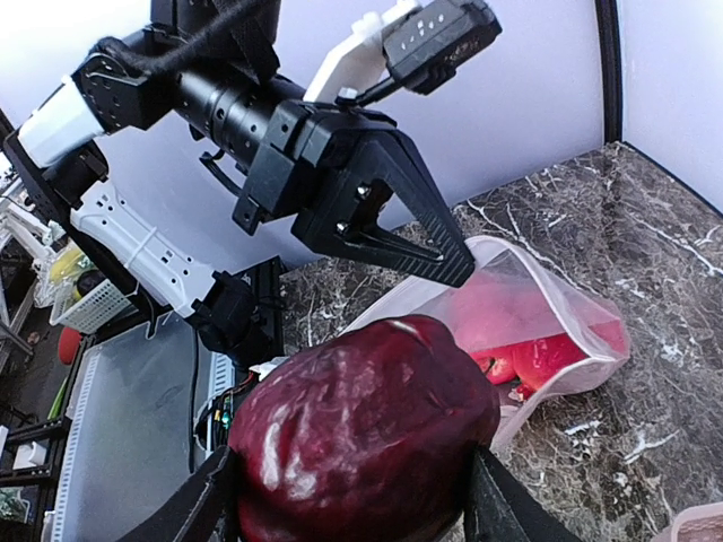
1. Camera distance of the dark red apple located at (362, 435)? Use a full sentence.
The range from the camera to the dark red apple located at (362, 435) is 7.5 cm.
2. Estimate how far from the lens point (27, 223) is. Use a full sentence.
Point (27, 223) appears at a camera distance of 89.4 cm.
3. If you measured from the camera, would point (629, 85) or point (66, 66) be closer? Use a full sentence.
Comparing point (629, 85) and point (66, 66), the smaller distance from the camera belongs to point (66, 66).
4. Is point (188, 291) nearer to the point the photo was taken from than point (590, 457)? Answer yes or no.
No.
